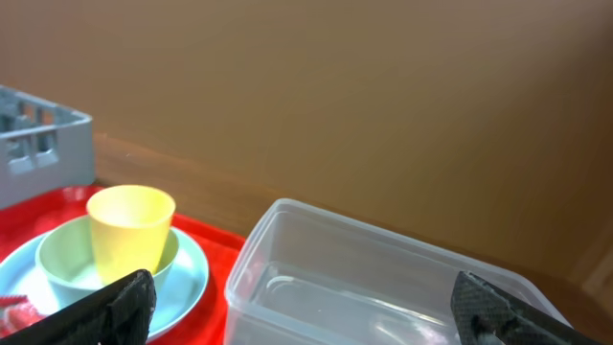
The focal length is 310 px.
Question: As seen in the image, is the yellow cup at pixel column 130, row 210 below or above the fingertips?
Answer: above

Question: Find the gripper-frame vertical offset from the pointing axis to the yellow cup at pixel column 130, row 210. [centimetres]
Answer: down 8.8 cm

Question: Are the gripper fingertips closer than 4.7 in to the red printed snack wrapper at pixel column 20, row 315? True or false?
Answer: false

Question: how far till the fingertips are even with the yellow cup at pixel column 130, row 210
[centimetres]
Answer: 18.6 cm

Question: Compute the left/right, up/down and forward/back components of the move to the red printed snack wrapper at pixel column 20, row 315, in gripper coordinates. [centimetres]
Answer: left 21.1 cm, then down 12.2 cm, then forward 9.1 cm

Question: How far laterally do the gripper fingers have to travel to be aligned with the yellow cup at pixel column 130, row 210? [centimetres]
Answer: left 17.0 cm

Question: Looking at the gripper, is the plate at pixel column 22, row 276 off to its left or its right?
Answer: left

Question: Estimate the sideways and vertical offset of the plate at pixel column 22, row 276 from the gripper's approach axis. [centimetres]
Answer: left 26.6 cm, then down 13.9 cm

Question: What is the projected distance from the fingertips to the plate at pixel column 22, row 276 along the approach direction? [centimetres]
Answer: 15.0 cm

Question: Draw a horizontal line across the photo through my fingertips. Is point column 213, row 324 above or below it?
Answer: below

